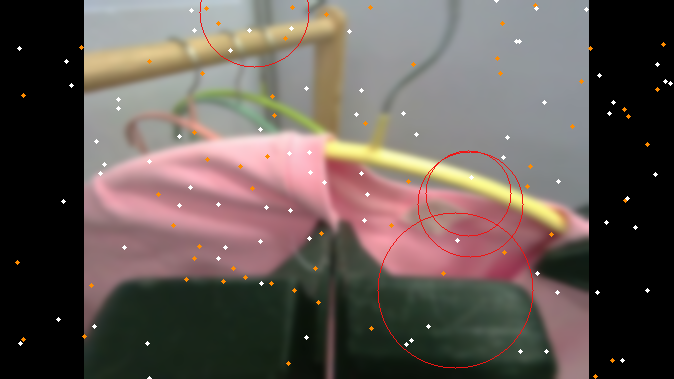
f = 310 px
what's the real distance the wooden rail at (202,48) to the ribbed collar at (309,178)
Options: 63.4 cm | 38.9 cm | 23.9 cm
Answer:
23.9 cm
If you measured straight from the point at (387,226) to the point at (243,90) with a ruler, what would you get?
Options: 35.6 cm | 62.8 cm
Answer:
62.8 cm
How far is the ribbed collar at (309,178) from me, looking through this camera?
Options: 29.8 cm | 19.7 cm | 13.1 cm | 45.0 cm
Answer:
13.1 cm
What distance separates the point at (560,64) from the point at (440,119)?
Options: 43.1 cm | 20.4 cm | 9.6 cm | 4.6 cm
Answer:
20.4 cm
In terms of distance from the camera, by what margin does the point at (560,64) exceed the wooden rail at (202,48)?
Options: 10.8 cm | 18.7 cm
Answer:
18.7 cm
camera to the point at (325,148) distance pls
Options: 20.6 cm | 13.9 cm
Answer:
13.9 cm
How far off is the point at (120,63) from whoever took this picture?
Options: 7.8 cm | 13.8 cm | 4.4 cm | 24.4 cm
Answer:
24.4 cm
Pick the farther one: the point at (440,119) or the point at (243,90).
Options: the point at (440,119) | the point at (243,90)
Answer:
the point at (243,90)
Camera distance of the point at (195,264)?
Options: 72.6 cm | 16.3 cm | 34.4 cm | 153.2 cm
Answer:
16.3 cm
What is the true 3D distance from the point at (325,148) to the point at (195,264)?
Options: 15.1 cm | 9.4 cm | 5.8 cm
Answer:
9.4 cm
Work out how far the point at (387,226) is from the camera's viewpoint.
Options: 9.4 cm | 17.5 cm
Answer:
17.5 cm
